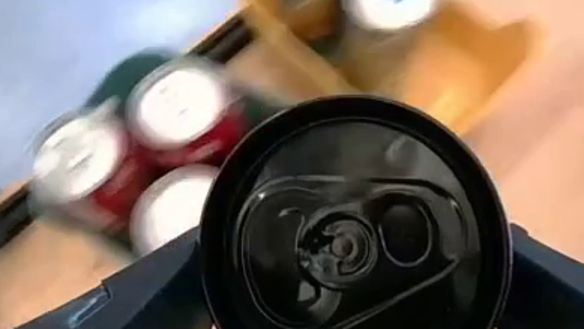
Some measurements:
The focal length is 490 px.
**Question:** From the viewpoint of this shot, is the red cans at x=143, y=137 under 7 in away? True or false?
**Answer:** False.

**Question:** From where this photo was taken, how far away is the red soda can at x=183, y=110, in inches? No need to be exact.
**Answer:** 11

**Question:** please estimate depth for the point at x=296, y=45
In inches, please. No need to be exact.
**Answer:** 14

**Question:** Which sits closer to the camera, the point at x=26, y=269 or the point at x=227, y=185, in this frame?
**Answer:** point at x=227, y=185

**Question:** Can you tell if the point at x=502, y=283 is more than 2 in away from the camera? True or false?
**Answer:** True.

